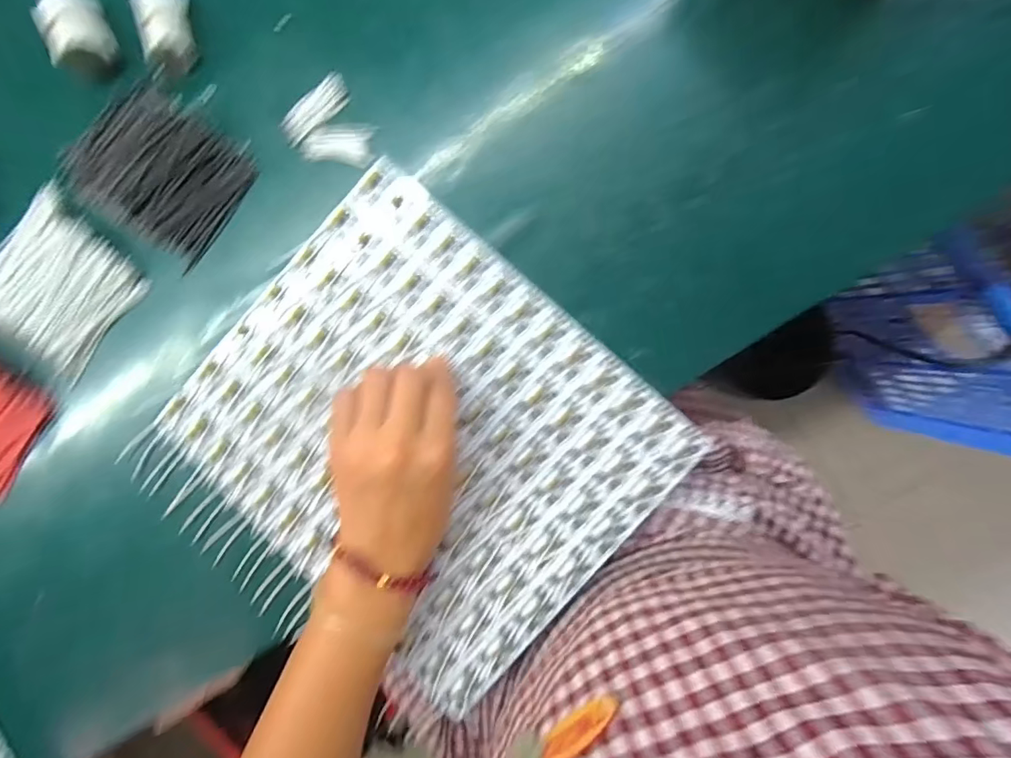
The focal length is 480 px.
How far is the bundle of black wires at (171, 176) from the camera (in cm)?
34.0
